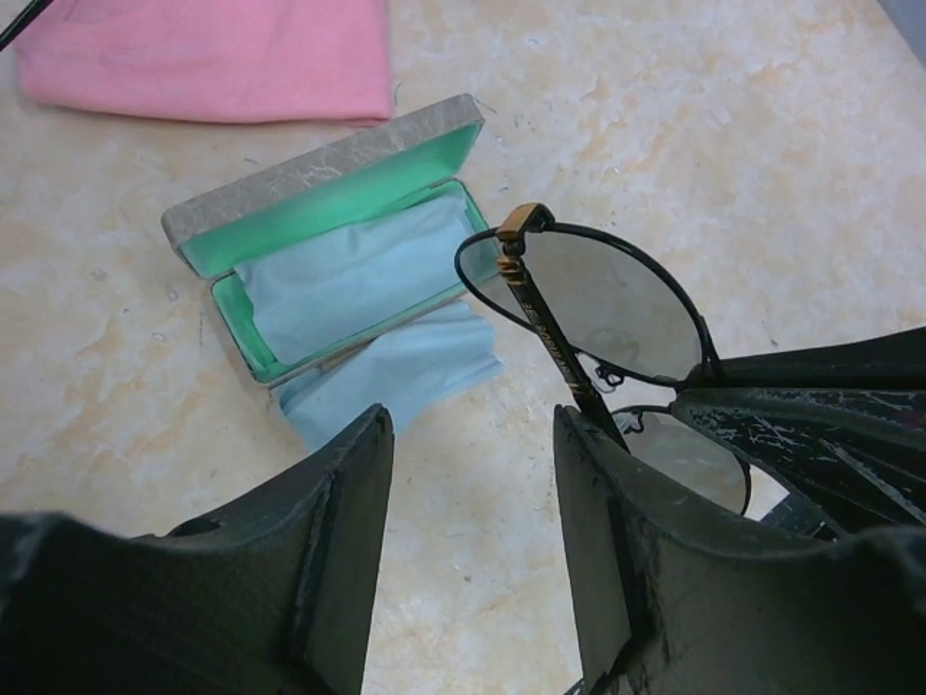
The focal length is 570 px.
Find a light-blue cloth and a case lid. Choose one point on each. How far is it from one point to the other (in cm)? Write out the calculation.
Light-blue cloth: at (436, 355), depth ≈ 33.1 cm
Case lid: at (333, 187), depth ≈ 27.0 cm
Gap across the image ≈ 9.3 cm
Depth gap = 33.1 - 27.0 = 6.1 cm
Total distance = √(gap across the image² + depth gap²) = √(9.3² + 6.1²) = 11.1 cm
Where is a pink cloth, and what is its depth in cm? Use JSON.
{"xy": [217, 61], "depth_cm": 32.2}
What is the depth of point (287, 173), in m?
0.252
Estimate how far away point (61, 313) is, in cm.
29.8
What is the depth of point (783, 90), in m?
0.436
